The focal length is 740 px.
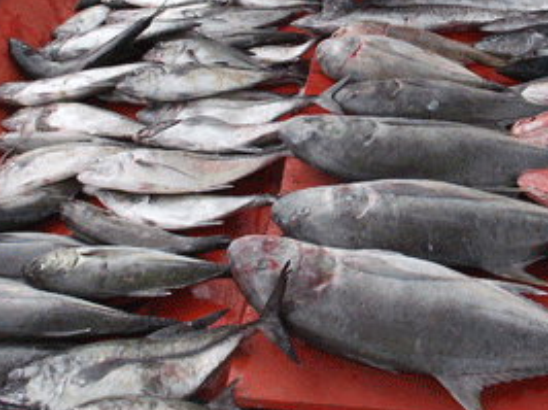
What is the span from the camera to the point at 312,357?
7.65 ft

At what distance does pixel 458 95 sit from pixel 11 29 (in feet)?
7.48

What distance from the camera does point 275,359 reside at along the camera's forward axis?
2.36 meters

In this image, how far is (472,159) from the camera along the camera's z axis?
2604 millimetres

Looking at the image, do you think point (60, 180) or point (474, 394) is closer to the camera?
point (474, 394)

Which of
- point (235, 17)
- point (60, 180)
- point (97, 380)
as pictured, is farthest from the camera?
point (235, 17)

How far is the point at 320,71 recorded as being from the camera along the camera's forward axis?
3.29 meters

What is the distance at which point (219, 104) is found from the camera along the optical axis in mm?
3226

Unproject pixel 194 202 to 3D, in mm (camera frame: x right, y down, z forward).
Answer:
(-300, -14, 2885)

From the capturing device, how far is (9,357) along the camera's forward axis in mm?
2572

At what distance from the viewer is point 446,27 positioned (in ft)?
11.5

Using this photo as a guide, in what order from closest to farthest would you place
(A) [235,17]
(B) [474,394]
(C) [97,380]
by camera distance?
(B) [474,394] < (C) [97,380] < (A) [235,17]

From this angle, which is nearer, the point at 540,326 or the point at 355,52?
the point at 540,326

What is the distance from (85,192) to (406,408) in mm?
1606

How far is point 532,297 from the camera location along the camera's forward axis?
2318 mm

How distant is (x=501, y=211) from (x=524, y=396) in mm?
570

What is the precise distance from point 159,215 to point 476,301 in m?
1.28

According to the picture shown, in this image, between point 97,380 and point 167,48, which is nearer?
point 97,380

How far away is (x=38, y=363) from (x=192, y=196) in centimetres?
79

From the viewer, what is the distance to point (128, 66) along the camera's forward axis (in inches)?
135

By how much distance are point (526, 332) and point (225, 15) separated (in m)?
2.34

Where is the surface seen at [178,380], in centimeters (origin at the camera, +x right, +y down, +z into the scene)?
(-29, 53, 241)

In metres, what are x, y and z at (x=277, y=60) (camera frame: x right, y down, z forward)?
(0.02, -0.68, 3.47)
